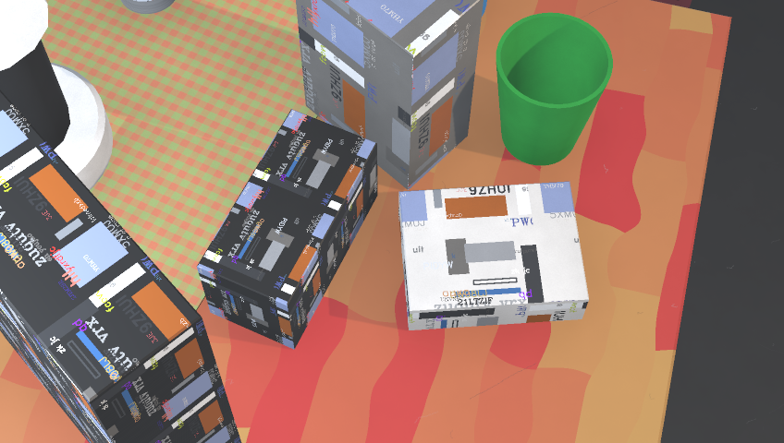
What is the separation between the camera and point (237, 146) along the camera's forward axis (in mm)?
869

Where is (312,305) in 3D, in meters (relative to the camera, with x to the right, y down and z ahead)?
(-0.051, 0.055, 0.799)

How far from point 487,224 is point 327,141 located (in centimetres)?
11.8

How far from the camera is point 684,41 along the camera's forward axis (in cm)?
91.8

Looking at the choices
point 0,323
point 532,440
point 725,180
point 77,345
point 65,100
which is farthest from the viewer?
point 725,180

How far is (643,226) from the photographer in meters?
0.844

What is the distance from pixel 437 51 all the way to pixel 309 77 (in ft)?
0.455

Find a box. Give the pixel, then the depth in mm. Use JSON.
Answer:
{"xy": [491, 256], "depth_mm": 795}

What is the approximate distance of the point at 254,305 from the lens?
76.2 cm

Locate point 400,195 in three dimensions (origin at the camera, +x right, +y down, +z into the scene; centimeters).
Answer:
(0.6, -1.7, 81.6)

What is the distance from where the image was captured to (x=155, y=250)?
32.67 inches

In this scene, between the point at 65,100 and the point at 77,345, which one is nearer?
the point at 77,345

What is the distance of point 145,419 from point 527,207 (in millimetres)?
366

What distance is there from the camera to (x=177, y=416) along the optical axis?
537 millimetres

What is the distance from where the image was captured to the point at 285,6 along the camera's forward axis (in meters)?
0.928

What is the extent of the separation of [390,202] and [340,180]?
0.081m

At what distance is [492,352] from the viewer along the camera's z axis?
2.621 ft

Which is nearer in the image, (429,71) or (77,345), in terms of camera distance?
(77,345)
